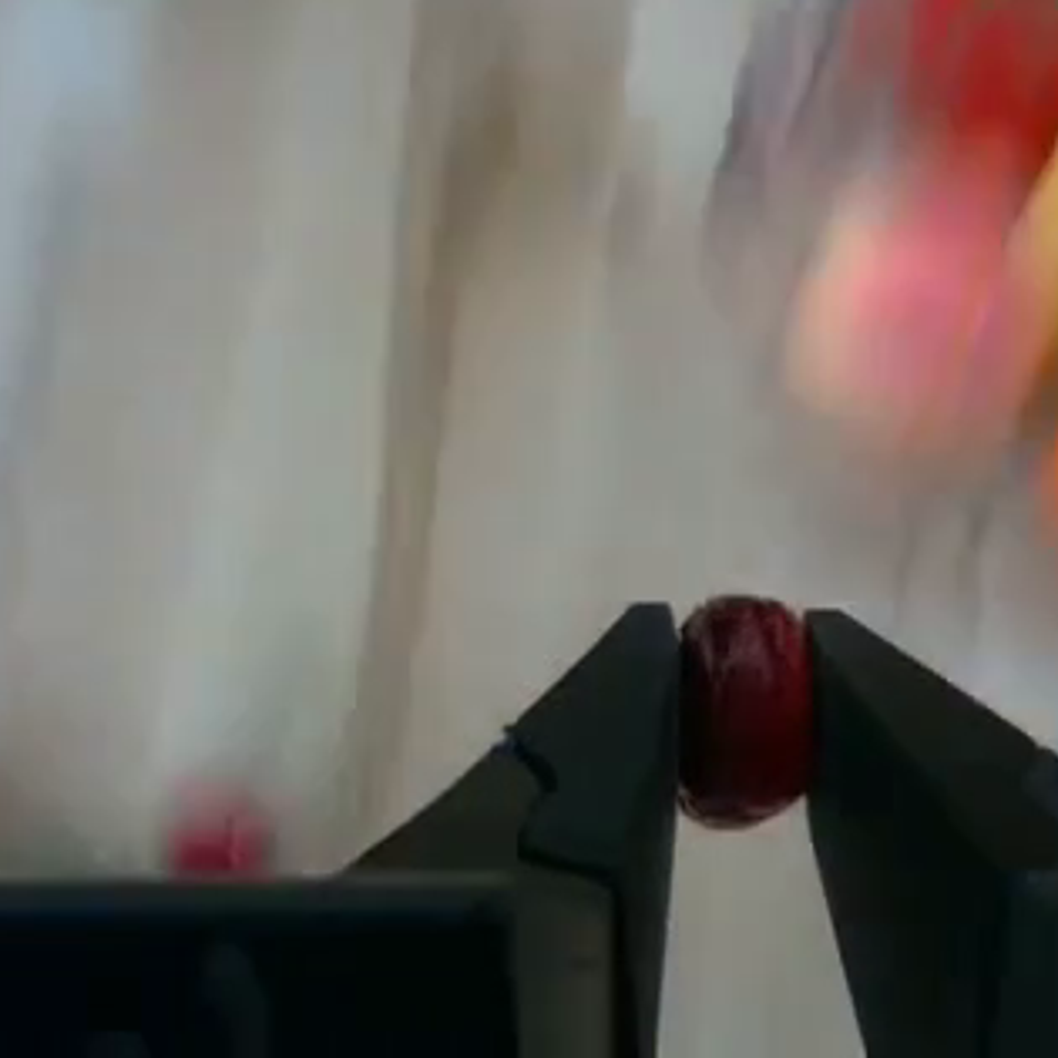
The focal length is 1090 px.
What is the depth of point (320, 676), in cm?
23.5
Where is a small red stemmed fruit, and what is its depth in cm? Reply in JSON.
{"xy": [747, 656], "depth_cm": 9.6}
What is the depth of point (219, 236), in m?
0.263
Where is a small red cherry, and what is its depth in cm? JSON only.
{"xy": [216, 838], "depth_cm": 22.2}
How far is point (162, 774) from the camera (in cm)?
23.3
